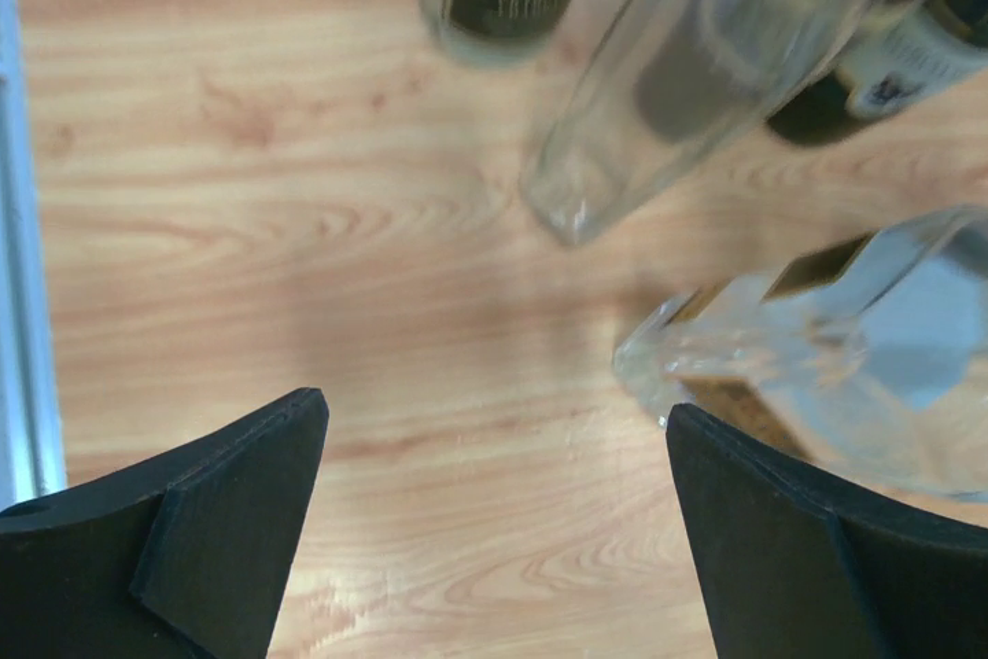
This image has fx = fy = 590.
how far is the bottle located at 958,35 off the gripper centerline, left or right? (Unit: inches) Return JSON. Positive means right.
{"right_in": 8}
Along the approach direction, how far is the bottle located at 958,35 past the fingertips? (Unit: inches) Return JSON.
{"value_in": 7}
